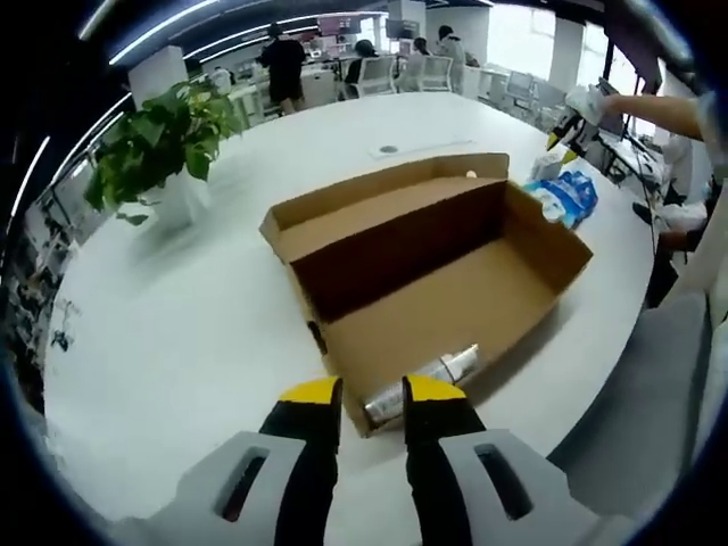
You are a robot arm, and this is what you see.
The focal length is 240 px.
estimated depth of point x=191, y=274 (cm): 31.7
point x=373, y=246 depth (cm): 23.8
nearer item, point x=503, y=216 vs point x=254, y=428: point x=254, y=428
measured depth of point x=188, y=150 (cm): 26.5
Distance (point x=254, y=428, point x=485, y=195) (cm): 37.9
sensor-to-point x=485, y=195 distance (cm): 26.7
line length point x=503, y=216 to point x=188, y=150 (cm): 50.1
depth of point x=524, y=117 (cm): 308.4
